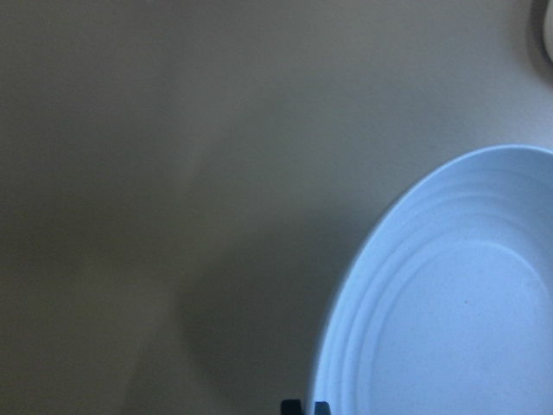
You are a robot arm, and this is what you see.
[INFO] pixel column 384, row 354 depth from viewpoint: 18.3 cm
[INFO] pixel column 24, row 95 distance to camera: 17.8 cm
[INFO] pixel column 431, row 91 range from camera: 25.7 cm
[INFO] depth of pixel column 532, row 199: 20.2 cm
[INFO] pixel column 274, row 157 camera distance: 21.9 cm
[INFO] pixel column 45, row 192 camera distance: 18.2 cm
